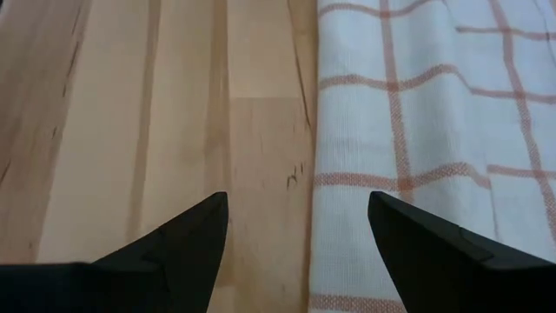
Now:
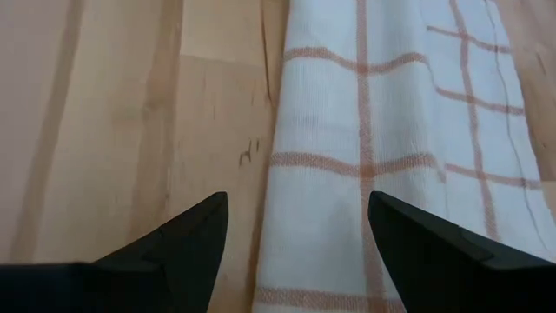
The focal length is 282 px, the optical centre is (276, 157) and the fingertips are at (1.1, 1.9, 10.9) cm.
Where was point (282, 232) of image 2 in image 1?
[326, 245]
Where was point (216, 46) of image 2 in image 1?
[260, 84]
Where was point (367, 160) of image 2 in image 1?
[403, 173]
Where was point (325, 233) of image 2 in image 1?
[367, 245]
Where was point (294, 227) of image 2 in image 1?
[340, 241]
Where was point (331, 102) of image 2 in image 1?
[365, 121]
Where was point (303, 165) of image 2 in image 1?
[343, 184]
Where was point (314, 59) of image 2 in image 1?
[345, 86]
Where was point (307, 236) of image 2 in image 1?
[352, 249]
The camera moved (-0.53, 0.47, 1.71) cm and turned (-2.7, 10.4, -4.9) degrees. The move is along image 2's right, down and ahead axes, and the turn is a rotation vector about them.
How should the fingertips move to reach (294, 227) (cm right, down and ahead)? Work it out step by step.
In image 1: (340, 241)
Lens distortion: small
Corrected for the turn = (340, 241) rotated by (2.7, -10.4, 4.9) degrees = (281, 228)
Parallax in x = 281 - 294 = -13 px
Pixels from centre = 281 - 276 = 5 px
Depth = (focal length × move right - pixels from centre × move ahead) / parallax = (282 × (-0.53) - 5 × 1.71) / (-13) = (-149.46 - 8.55) / (-13) = -158.01 / (-13) = 12.2 cm
Right of the camera = (x - centre x) × depth / focal length = (294 - 276) × 12.2 / 282 = 0.8 cm
Down from the camera = (y - centre y) × depth / focal length = (227 - 157) × 12.2 / 282 = 3.0 cm
From the fingertips = (right, down, depth) - fingertips = (0.8, 3.0, 12.2) - (1.1, 1.9, 10.9) = (-0.3, 1.1, 1.3) cm
Between the fingers? maybe
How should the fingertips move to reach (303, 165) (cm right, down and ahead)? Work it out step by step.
In image 1: (343, 184)
Lens distortion: small, but there's too little parallax to triangulate reliably
Estimated depth ≈ 13.3 cm
Right of the camera = (x - centre x) × depth / focal length = (303 - 276) × 13.3 / 282 = 1.3 cm
Down from the camera = (y - centre y) × depth / focal length = (165 - 157) × 13.3 / 282 = 0.4 cm
From the fingertips = (right, down, depth) - fingertips = (1.3, 0.4, 13.3) - (1.1, 1.9, 10.9) = (0.2, -1.5, 2.4) cm
Between the fingers? no
